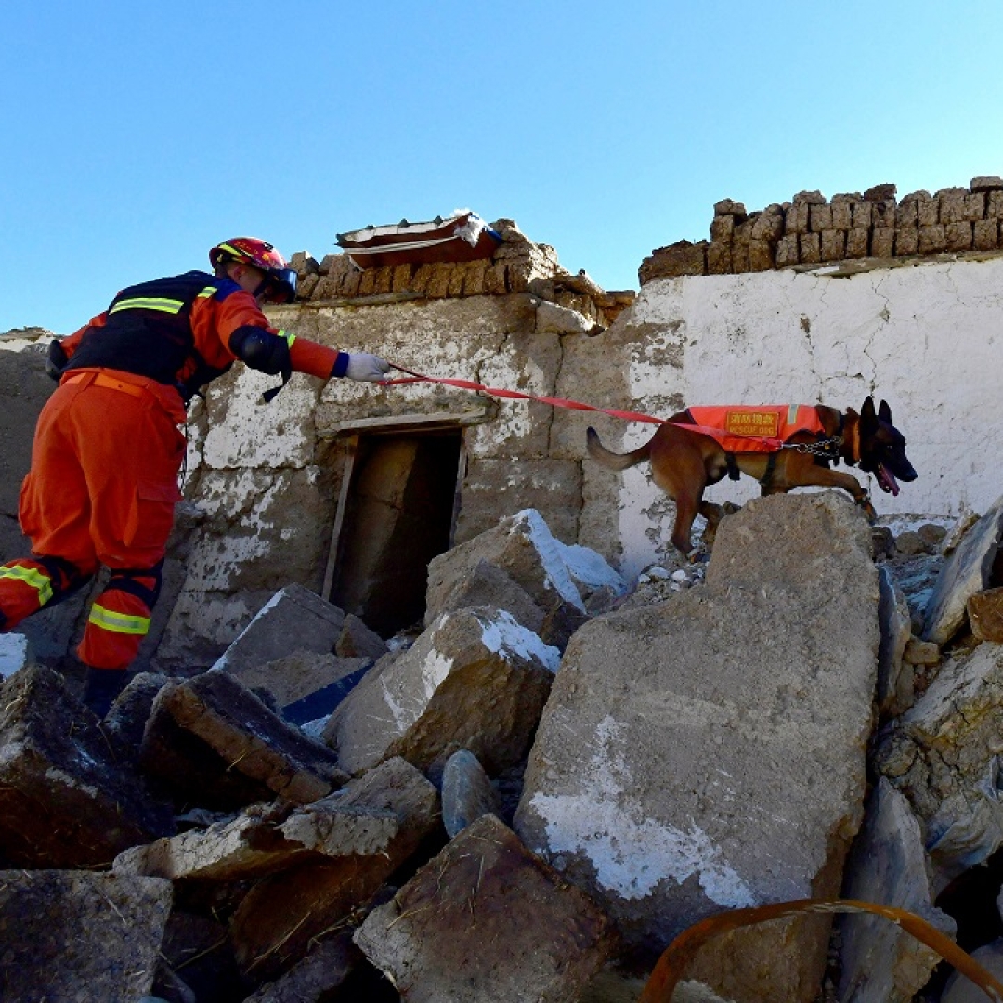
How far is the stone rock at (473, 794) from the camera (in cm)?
246.3
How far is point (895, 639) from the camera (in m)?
2.676
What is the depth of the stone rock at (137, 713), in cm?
293.9
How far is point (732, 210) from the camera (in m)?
6.023
